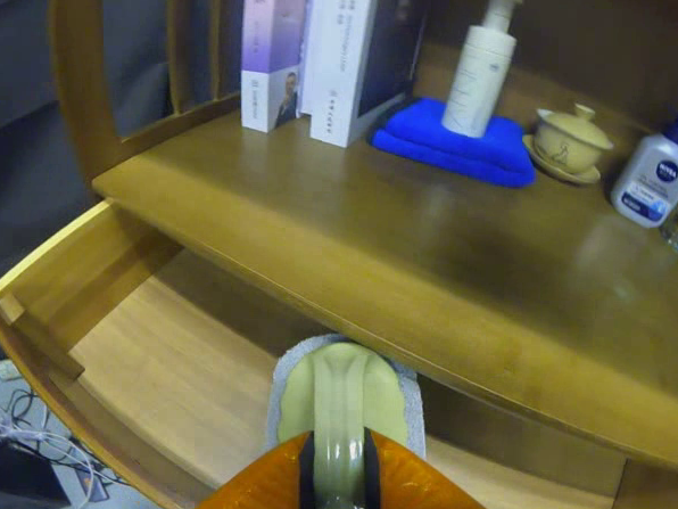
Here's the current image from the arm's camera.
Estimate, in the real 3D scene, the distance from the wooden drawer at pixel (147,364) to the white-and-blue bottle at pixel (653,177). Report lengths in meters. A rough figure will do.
0.47 meters
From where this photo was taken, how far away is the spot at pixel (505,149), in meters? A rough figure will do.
0.28 meters
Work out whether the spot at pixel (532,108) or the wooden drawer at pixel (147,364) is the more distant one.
the spot at pixel (532,108)
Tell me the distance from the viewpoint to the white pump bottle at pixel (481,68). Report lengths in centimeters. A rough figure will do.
27 centimeters
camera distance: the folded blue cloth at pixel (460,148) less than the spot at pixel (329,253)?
no
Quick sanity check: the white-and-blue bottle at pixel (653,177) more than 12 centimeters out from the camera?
yes
